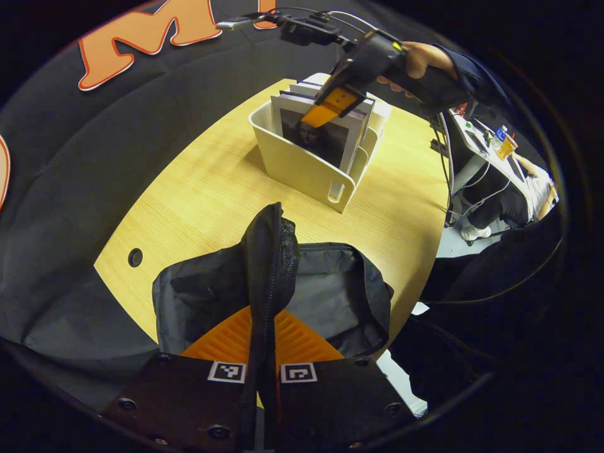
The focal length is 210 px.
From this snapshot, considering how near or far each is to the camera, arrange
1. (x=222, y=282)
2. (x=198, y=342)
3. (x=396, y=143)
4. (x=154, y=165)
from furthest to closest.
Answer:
(x=396, y=143) → (x=154, y=165) → (x=222, y=282) → (x=198, y=342)

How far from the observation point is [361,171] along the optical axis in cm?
40.1

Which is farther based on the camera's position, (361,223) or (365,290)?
(361,223)

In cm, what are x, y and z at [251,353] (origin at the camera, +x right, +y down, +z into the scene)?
(-2.1, 7.1, 7.7)

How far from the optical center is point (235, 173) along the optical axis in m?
0.475

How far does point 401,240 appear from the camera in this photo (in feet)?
1.363

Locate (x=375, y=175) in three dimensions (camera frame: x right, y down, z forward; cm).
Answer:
(19.2, -14.6, 47.8)

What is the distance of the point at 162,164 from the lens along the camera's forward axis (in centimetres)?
45.9

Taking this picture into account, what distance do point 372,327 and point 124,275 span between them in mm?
604

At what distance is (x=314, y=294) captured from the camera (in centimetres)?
34.5

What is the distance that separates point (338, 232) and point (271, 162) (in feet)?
0.716

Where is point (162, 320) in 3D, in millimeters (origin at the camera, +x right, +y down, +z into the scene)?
(-245, 200, 265)

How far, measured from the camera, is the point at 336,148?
313 mm

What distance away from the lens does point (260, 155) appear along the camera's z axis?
1.633 feet

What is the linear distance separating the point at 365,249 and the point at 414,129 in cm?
53.9

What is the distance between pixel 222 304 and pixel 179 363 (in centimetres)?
28.0

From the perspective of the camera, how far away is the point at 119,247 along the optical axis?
0.389 metres

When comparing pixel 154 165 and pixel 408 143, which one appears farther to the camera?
pixel 408 143

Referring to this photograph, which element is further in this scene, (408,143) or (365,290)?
(408,143)

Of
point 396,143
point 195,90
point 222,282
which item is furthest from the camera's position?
point 396,143

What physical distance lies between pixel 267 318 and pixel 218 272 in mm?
253

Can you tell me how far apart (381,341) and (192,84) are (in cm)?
79.4

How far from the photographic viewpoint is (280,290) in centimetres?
13.0
